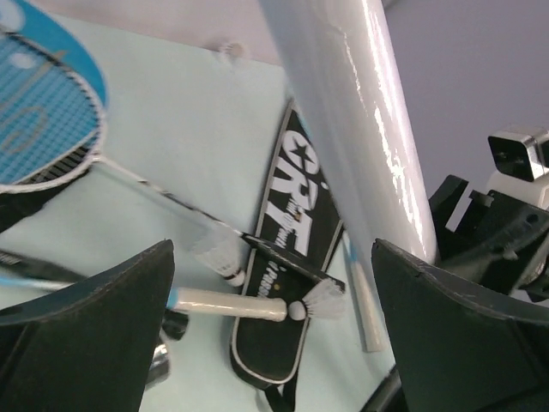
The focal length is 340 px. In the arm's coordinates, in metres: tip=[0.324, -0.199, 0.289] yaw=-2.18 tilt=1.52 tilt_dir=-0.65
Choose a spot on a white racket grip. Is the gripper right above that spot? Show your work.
White racket grip: pixel (191, 299)
Where the gripper would land: (98, 356)
Offset right in the image ≈ 0.072 m
Offset up in the image ≈ 0.063 m
Image right, in the arm's axes = (cos(yaw), sin(yaw)) = (cos(-2.18), sin(-2.18)) = (-0.572, -0.820)
Image up, in the arm's axes = (-sin(yaw), cos(yaw)) = (0.820, -0.572)
Move = offset right * image right + offset up * image up = 0.072 * (-0.572, -0.820) + 0.063 * (0.820, -0.572) = (0.010, -0.095) m
Target = tip + move = (0.324, -0.199) + (0.010, -0.095) = (0.334, -0.294) m
Length of the move = sqrt(0.010^2 + (-0.095)^2) = 0.096 m
Lined up (within 0.02 m)? 0.096 >= 0.02, so no
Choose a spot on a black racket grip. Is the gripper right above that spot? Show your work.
Black racket grip: pixel (285, 257)
Where the gripper would land: (98, 356)
Offset right in the image ≈ 0.215 m
Offset up in the image ≈ 0.164 m
Image right, in the arm's axes = (cos(yaw), sin(yaw)) = (cos(-2.18), sin(-2.18)) = (-0.572, -0.820)
Image up, in the arm's axes = (-sin(yaw), cos(yaw)) = (0.820, -0.572)
Move = offset right * image right + offset up * image up = 0.215 * (-0.572, -0.820) + 0.164 * (0.820, -0.572) = (0.011, -0.270) m
Target = tip + move = (0.324, -0.199) + (0.011, -0.270) = (0.335, -0.469) m
Length of the move = sqrt(0.011^2 + (-0.270)^2) = 0.270 m
Lined up (within 0.02 m)? 0.270 >= 0.02, so no
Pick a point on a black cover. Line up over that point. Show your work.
Black cover: pixel (266, 347)
Where the gripper would land: (98, 356)
Offset right in the image ≈ 0.194 m
Offset up in the image ≈ 0.035 m
Image right, in the arm's axes = (cos(yaw), sin(yaw)) = (cos(-2.18), sin(-2.18)) = (-0.572, -0.820)
Image up, in the arm's axes = (-sin(yaw), cos(yaw)) = (0.820, -0.572)
Move = offset right * image right + offset up * image up = 0.194 * (-0.572, -0.820) + 0.035 * (0.820, -0.572) = (-0.082, -0.179) m
Target = tip + move = (0.324, -0.199) + (-0.082, -0.179) = (0.242, -0.378) m
Length of the move = sqrt((-0.082)^2 + (-0.179)^2) = 0.197 m
Lined up before the move (within 0.02 m)? 0.197 >= 0.02, so no
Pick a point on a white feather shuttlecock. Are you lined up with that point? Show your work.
White feather shuttlecock: pixel (324, 300)
Where the gripper would land: (98, 356)
Offset right in the image ≈ 0.276 m
Offset up in the image ≈ 0.107 m
Image right, in the arm's axes = (cos(yaw), sin(yaw)) = (cos(-2.18), sin(-2.18)) = (-0.572, -0.820)
Image up, in the arm's axes = (-sin(yaw), cos(yaw)) = (0.820, -0.572)
Move = offset right * image right + offset up * image up = 0.276 * (-0.572, -0.820) + 0.107 * (0.820, -0.572) = (-0.070, -0.288) m
Target = tip + move = (0.324, -0.199) + (-0.070, -0.288) = (0.254, -0.487) m
Length of the move = sqrt((-0.070)^2 + (-0.288)^2) = 0.296 m
Lined up (within 0.02 m)? 0.296 >= 0.02, so no
